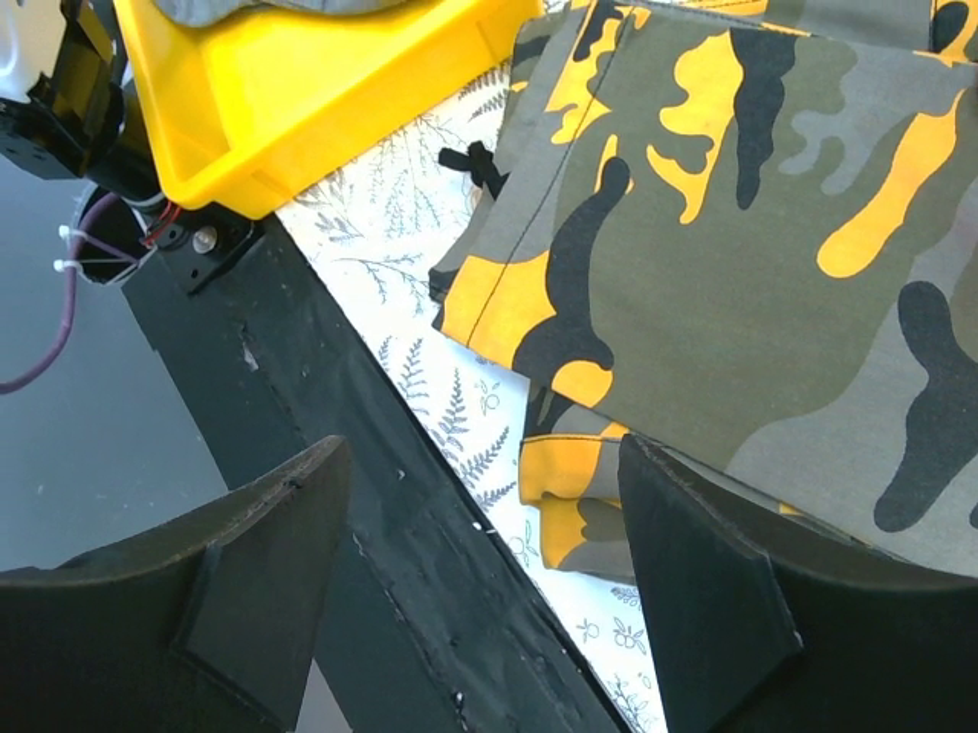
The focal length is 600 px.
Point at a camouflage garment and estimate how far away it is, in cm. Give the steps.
Pixel: (810, 373)
Endpoints: (697, 462), (887, 48)
Size in pixels = √((887 − 697)² + (462 − 48)²) = 456 px
Real size ≈ 18.8 cm
Distance = focal length × real size ÷ size in pixels = 600 × 18.8 ÷ 456 = 24.7 cm
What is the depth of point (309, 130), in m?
0.325
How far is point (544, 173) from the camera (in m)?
0.286
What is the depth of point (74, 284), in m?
0.443
